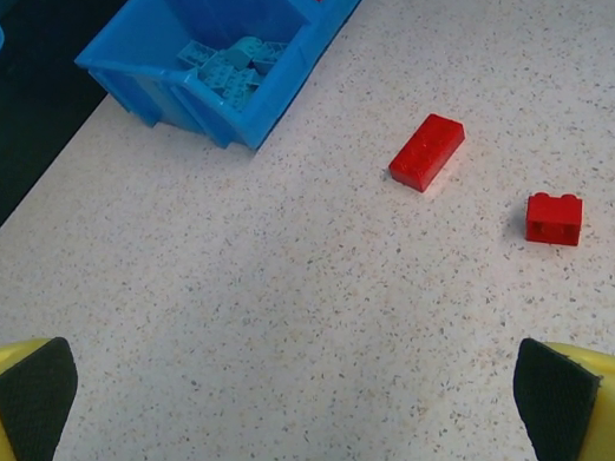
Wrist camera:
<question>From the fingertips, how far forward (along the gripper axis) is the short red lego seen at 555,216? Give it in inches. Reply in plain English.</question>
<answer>In the gripper's forward direction, the gap from the tips to the short red lego seen at 555,216 measures 7.6 inches.</answer>
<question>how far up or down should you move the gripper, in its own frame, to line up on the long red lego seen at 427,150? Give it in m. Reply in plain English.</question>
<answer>For the arm to point straight at the long red lego seen at 427,150, its up/down shift in the gripper frame is 0.064 metres down.</answer>
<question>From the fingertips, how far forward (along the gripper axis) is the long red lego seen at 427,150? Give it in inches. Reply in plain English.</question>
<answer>In the gripper's forward direction, the gap from the tips to the long red lego seen at 427,150 measures 11.3 inches.</answer>
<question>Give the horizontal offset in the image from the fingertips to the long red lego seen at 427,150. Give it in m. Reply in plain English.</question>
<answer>To be in line with the long red lego seen at 427,150, the fingertips should slide 0.109 metres right.</answer>
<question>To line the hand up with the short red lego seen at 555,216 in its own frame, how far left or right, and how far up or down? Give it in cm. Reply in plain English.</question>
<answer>In the gripper's own frame, pointing the fingers straight at the short red lego seen at 555,216 calls for a shift of 17.0 centimetres right and 7.3 centimetres down.</answer>
